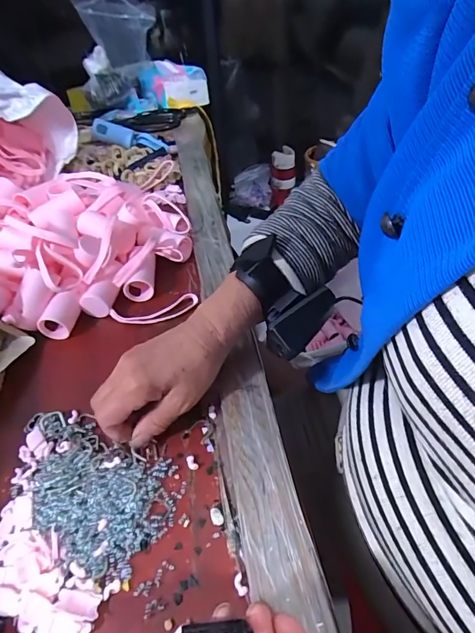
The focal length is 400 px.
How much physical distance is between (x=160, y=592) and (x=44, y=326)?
0.871ft

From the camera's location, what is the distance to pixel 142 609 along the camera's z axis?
9.53 inches

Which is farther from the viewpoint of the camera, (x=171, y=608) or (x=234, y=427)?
(x=234, y=427)

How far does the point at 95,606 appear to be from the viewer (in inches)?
9.54

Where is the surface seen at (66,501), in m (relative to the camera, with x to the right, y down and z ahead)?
(-0.121, 0.131, 0.280)

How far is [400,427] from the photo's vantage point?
9.55 inches

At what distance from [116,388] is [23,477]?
104 mm

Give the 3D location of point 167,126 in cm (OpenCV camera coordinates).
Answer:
(-11.6, -31.4, 65.2)

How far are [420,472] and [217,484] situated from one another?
140mm

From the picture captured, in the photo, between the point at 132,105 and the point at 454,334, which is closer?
the point at 454,334

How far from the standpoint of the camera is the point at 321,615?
8.71 inches

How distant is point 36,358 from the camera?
1.271 feet

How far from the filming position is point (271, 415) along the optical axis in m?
0.310

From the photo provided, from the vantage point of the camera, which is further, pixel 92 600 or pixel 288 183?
pixel 288 183

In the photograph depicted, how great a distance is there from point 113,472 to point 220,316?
0.143 metres

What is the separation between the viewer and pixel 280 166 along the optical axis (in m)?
1.283

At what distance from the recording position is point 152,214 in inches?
19.85

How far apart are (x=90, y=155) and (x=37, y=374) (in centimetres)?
42.2

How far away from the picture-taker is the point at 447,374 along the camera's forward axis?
157 millimetres

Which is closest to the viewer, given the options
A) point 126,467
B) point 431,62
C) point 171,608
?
point 431,62

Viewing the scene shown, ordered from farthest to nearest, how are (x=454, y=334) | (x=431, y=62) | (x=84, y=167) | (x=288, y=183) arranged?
(x=288, y=183)
(x=84, y=167)
(x=431, y=62)
(x=454, y=334)

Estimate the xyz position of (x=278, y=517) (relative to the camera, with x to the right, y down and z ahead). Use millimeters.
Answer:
(27, 131, 258)

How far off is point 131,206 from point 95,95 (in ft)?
1.248
